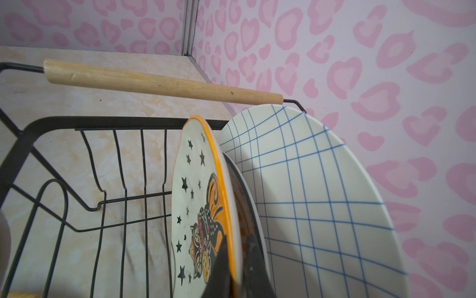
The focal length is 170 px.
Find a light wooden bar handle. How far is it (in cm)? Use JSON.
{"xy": [63, 72], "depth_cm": 13.5}
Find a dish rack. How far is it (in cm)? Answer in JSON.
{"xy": [80, 123], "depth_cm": 16.4}
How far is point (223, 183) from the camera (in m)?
0.081
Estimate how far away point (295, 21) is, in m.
0.350
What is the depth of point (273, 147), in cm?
16.5
